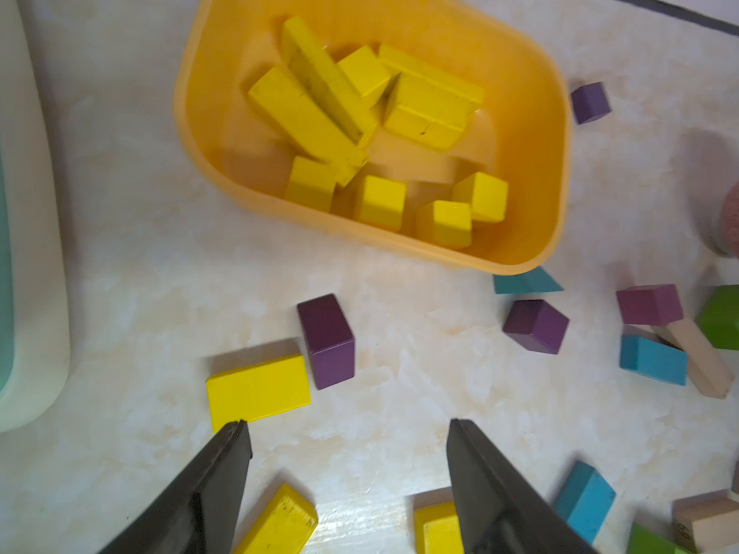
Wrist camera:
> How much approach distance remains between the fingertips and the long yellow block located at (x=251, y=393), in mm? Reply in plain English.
Along where the gripper points, the separation between its tips and the long yellow block located at (x=251, y=393) is 76 millimetres.
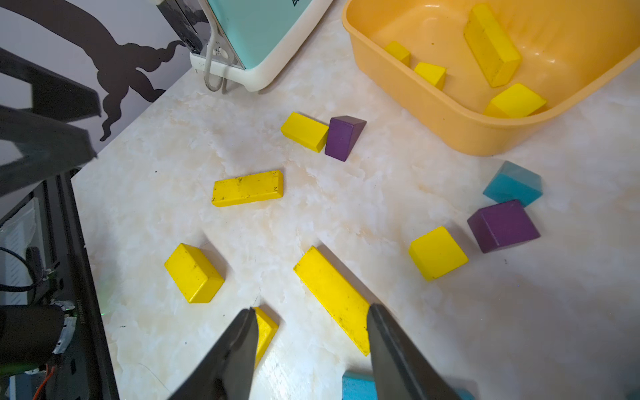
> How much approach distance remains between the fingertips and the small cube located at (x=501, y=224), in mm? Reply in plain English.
Along where the gripper points, the separation between its tips and the small cube located at (x=501, y=224) is 82 millimetres.
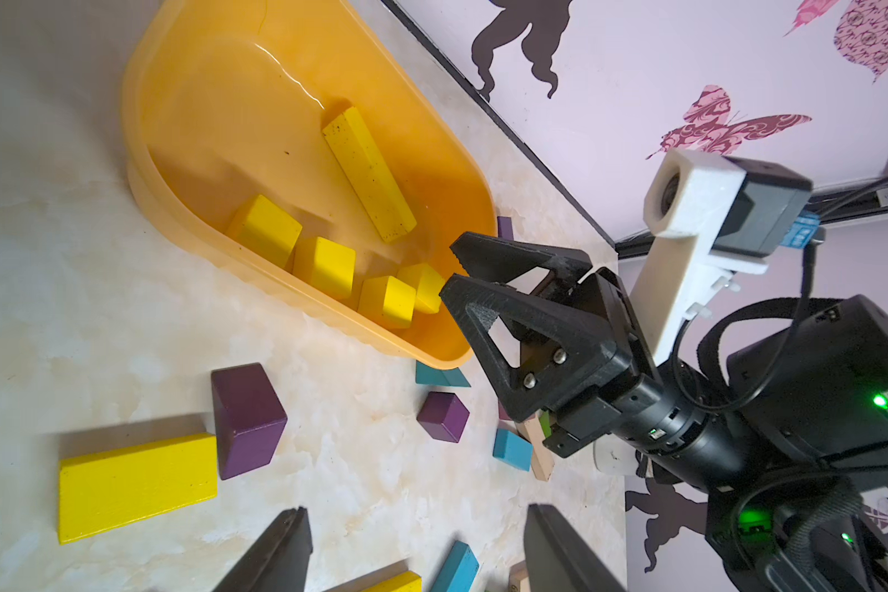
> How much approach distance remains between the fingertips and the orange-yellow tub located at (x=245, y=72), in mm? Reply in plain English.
Along where the gripper points, the separation between its tips and the orange-yellow tub located at (x=245, y=72) is 209 millimetres.
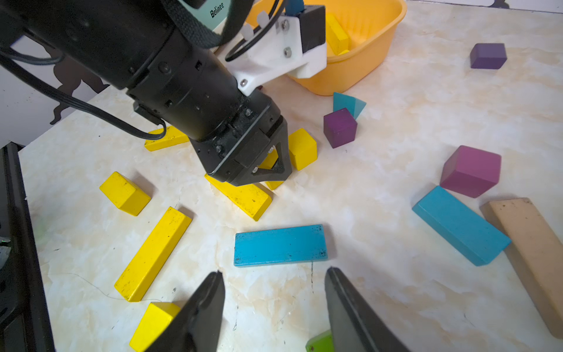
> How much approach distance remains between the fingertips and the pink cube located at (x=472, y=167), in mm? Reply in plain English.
Along where the gripper points, the separation between its tips and the pink cube located at (x=472, y=167) is 96 millimetres.
